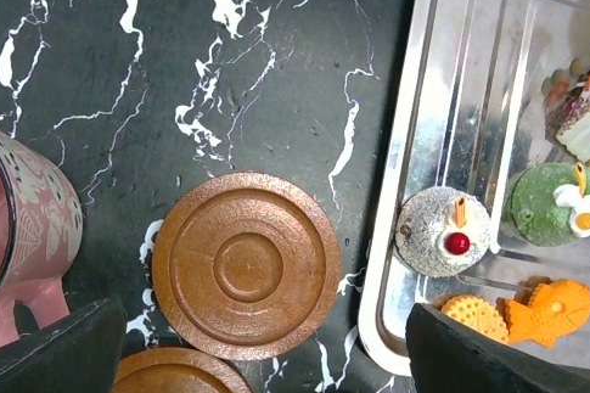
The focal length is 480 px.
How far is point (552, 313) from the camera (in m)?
0.304
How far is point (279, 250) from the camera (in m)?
0.279
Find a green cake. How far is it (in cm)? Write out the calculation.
Position in the image: (554, 213)
Edges: (559, 163), (559, 245)
Apparent size = 245 - 163 = 82 px
Real size ≈ 5.1 cm
Distance from the camera = focal length · real size / apparent size = 480 · 5.1 / 82 = 29.9 cm
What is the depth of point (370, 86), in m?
0.296
